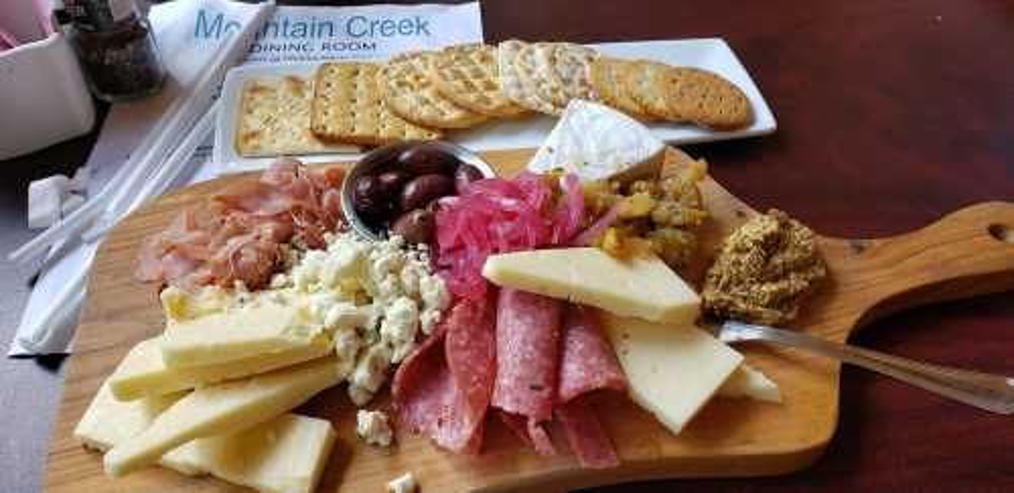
[request] Give an estimate of the overall length of the white cheese slice at (x=224, y=412).
[A] 7.9 inches
[B] 37.2 inches
[C] 3.7 inches
[D] 17.2 inches
[reply] [C] 3.7 inches
[request] How far is the olive bowl at (x=386, y=161) from where the picture was taken?
[A] 9.8 inches
[B] 14.4 inches
[C] 30.8 inches
[D] 21.1 inches
[reply] [D] 21.1 inches
[request] i need the depth for the white cheese slice at (x=224, y=412)
[A] 10.6 inches
[B] 16.9 inches
[reply] [B] 16.9 inches
